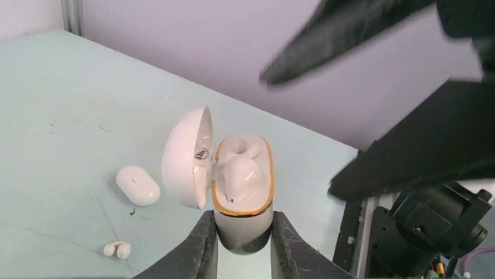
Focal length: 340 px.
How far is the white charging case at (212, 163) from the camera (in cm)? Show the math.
Actual size ≈ 4.8 cm
Endpoints: (174, 128), (272, 218)
Size in the image = √((272 − 174)² + (218 − 128)²) = 133 px
Depth = focal length × actual size ÷ size in the image = 340 × 4.8 ÷ 133 = 12.3 cm
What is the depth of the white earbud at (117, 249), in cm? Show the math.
Actual size ≈ 2.9 cm
Endpoints: (104, 247), (130, 251)
Size in the image = √((130 − 104)² + (251 − 247)²) = 26 px
Depth = focal length × actual size ÷ size in the image = 340 × 2.9 ÷ 26 = 37.9 cm
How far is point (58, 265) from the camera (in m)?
0.342
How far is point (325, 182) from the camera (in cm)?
55.9
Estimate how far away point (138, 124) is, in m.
0.554
